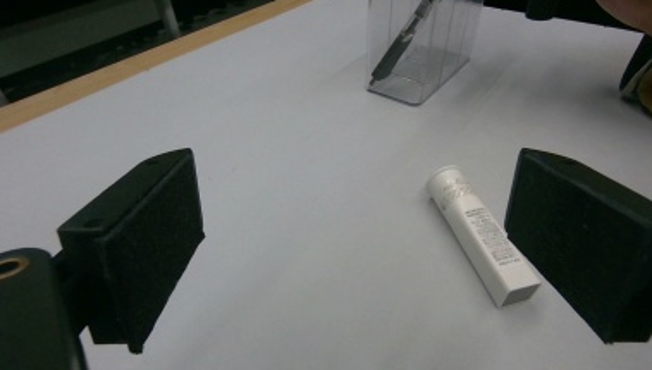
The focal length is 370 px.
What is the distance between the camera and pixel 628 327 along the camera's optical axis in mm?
69

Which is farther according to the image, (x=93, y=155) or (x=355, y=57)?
(x=355, y=57)

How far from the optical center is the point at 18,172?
0.298 meters

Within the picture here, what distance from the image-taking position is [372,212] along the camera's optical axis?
0.827 ft

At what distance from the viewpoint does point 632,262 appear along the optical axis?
6.5cm

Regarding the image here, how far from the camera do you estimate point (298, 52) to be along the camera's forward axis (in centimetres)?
44.4

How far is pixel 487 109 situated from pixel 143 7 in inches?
72.85

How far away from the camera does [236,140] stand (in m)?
0.320

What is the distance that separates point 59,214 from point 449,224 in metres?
0.268

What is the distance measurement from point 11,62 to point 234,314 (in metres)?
1.777

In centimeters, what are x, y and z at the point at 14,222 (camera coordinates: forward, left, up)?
(25.9, 21.7, -2.6)

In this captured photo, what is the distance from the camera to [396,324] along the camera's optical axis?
7.60 inches

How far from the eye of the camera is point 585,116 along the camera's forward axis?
32.1 cm

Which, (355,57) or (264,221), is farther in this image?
(355,57)

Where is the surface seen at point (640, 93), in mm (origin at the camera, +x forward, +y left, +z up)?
(319, -272, 79)

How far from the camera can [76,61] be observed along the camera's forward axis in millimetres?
1898

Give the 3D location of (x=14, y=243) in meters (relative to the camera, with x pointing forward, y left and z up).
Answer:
(0.245, 0.206, -0.039)

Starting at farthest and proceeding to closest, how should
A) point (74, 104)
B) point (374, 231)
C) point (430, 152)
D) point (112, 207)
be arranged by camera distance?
point (74, 104)
point (430, 152)
point (374, 231)
point (112, 207)

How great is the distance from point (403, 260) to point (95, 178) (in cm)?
24.2

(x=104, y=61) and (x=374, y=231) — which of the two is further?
(x=104, y=61)

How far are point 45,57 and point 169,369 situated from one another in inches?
71.67

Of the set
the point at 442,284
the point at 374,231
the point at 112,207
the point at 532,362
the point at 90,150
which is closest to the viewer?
the point at 112,207

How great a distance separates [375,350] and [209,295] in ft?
0.319
